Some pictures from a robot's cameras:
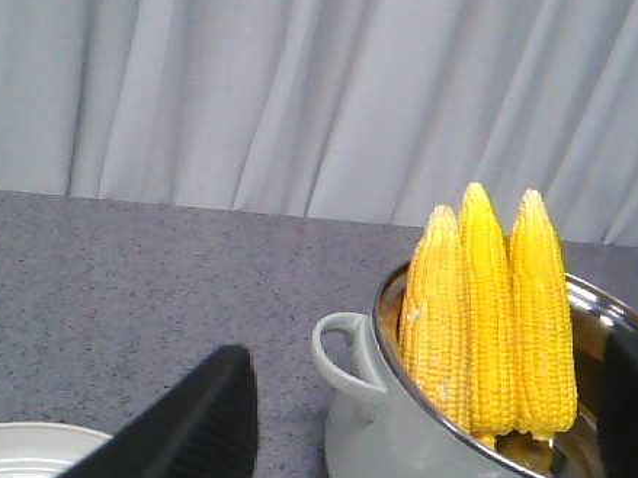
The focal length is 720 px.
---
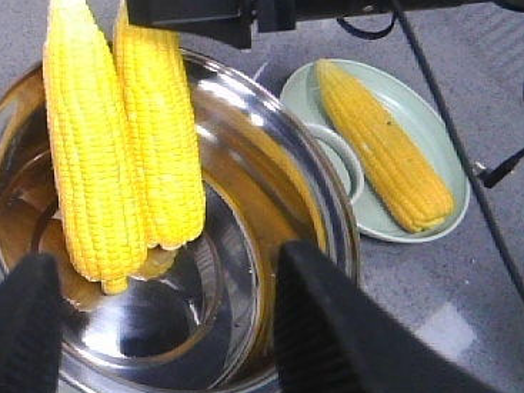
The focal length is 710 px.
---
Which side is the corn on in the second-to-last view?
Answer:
right
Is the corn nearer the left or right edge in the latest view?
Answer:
right
